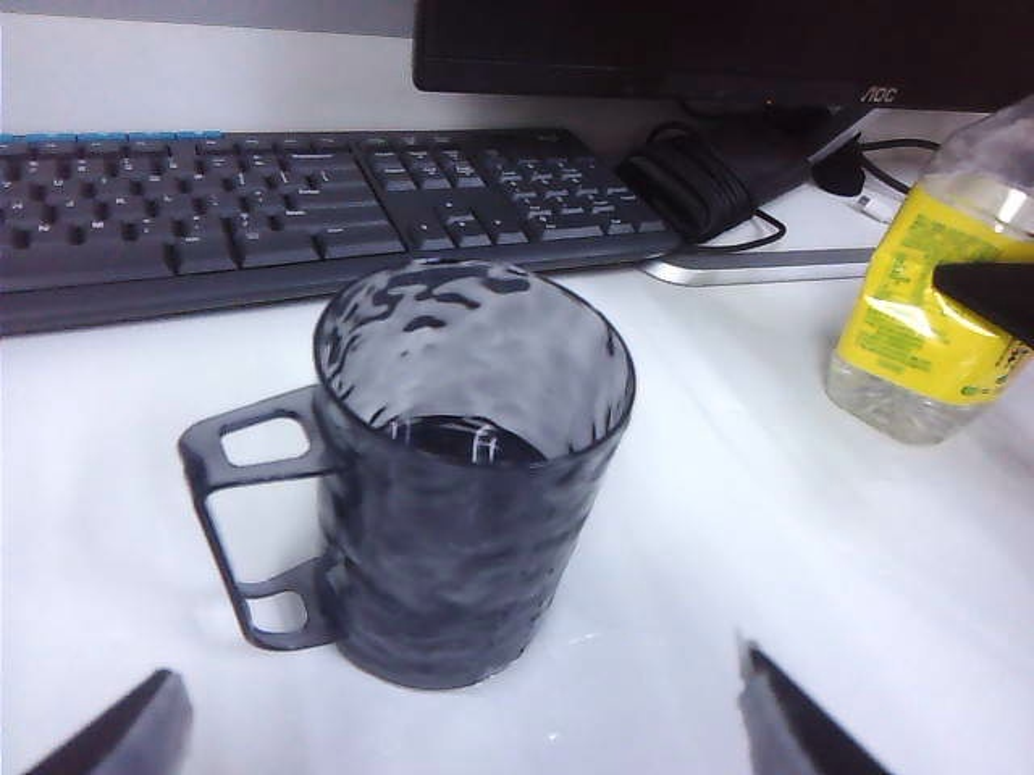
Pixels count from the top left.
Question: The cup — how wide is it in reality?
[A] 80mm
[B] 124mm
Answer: A

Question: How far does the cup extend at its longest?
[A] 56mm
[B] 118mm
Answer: B

